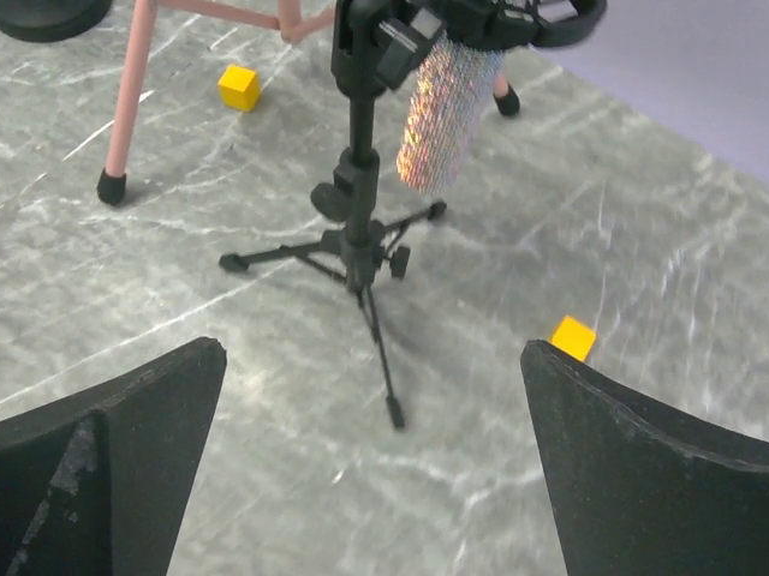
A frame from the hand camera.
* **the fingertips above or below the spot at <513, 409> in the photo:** above
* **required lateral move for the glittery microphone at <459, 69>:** right
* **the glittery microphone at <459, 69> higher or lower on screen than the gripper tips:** higher
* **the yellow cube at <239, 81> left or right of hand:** left
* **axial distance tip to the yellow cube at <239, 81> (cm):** 33.7
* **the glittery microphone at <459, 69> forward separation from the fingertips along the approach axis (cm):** 15.1
